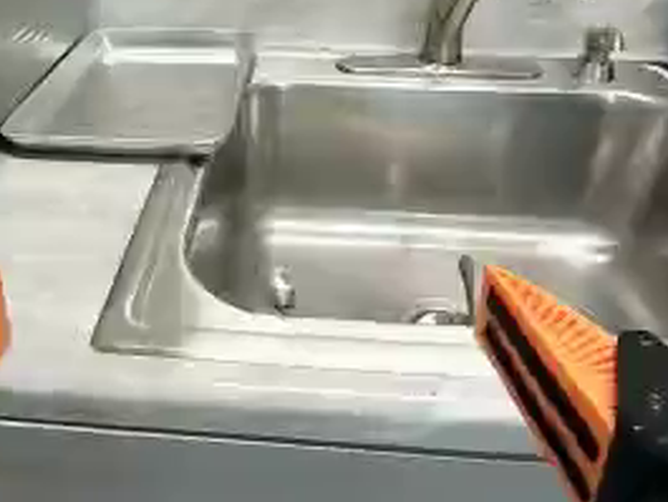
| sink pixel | [543, 180] |
